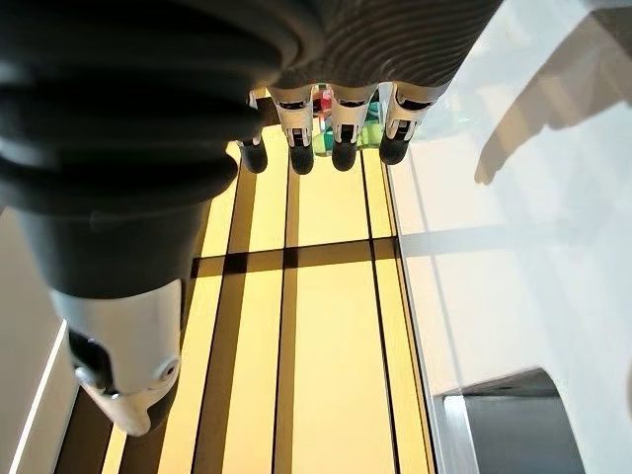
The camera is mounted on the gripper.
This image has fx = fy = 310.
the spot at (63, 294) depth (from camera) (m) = 0.069
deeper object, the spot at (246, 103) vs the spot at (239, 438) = spot at (239, 438)
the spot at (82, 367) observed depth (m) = 0.078
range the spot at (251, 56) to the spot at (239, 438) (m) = 0.728
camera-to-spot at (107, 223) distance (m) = 0.062
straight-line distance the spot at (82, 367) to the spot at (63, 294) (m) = 0.021
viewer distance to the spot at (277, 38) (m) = 0.062
